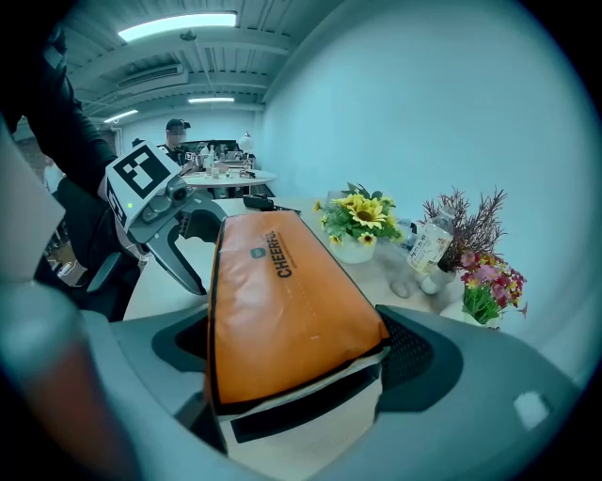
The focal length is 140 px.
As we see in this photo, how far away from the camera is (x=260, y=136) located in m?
3.743

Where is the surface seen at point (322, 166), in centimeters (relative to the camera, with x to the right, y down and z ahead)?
(22.2, -70.5, 132.2)

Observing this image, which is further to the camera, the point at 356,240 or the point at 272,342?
the point at 356,240

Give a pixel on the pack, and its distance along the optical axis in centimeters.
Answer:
(277, 301), 7.5 centimeters

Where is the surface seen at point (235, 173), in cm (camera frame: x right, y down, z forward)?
(-64.0, -63.5, 126.8)

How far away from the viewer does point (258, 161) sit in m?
3.928

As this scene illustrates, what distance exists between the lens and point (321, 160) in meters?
1.316

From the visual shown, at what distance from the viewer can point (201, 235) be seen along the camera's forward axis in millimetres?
221

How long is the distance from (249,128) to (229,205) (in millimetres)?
4952

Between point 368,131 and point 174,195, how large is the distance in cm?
109.4

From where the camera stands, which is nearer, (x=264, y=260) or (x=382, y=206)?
(x=264, y=260)

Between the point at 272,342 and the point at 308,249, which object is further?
the point at 308,249

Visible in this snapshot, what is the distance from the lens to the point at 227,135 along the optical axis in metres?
3.750

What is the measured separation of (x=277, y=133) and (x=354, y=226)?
2.979m

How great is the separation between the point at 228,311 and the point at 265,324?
2.3cm

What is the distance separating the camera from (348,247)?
0.345 m

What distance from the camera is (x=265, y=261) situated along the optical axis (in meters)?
0.099

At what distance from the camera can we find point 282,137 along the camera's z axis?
2.171 meters
